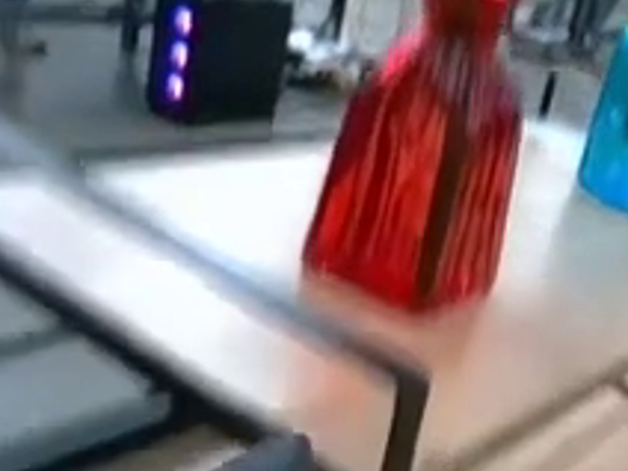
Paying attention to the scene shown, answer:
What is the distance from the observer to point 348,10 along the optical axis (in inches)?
198.01

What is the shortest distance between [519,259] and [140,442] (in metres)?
0.21

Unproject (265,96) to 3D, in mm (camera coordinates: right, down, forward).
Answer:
(-160, -518, 3805)

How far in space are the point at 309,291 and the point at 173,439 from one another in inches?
7.89

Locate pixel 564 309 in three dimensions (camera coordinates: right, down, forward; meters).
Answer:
(0.094, 0.028, 0.352)

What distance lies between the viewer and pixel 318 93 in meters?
4.28

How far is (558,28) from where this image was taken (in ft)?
19.06

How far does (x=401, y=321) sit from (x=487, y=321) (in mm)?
33

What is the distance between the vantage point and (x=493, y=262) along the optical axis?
13.61 inches

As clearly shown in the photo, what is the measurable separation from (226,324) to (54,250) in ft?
0.21

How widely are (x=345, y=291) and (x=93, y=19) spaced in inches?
145.04

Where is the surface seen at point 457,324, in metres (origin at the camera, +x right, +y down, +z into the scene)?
(0.049, 0.030, 0.325)

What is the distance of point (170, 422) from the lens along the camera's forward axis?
49.0 cm

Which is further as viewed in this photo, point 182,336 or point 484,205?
point 484,205

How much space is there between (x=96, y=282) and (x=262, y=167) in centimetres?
14.0

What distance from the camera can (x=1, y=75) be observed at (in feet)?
12.10

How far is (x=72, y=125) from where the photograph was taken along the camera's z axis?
11.054 feet

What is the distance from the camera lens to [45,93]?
361.9 cm

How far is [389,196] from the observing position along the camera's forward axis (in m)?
0.32
